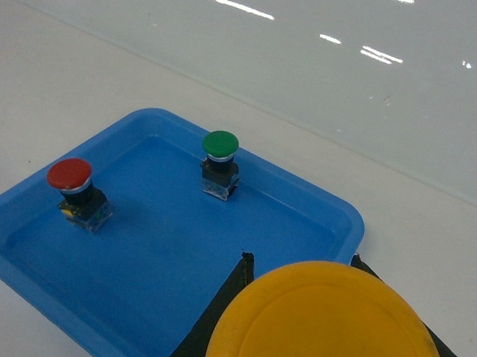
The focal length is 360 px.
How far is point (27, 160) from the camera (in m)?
0.440
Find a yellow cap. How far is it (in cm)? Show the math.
Location: (316, 328)
Edge pixels: (215, 328), (425, 328)
Apparent span = 425 - 215 = 210 px
Real span ≈ 3.9 cm
Distance from the camera = focal length · real span / apparent span = 360 · 3.9 / 210 = 6.7 cm
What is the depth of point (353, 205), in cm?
44.0
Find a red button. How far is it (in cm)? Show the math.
Location: (70, 173)
Edge pixels: (47, 174), (91, 174)
Apparent span = 91 - 47 = 44 px
Real span ≈ 3.9 cm
Distance from the camera = focal length · real span / apparent span = 360 · 3.9 / 44 = 31.9 cm
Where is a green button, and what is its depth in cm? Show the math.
Location: (220, 143)
Edge pixels: (203, 144), (238, 144)
Apparent span = 238 - 203 = 35 px
Real span ≈ 3.6 cm
Distance from the camera = focal length · real span / apparent span = 360 · 3.6 / 35 = 37.0 cm
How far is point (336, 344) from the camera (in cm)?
6.3
